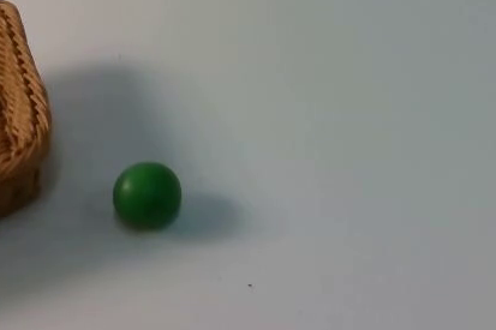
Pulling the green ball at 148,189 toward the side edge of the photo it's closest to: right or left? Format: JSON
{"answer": "left"}

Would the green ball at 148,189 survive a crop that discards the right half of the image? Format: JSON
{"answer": "yes"}

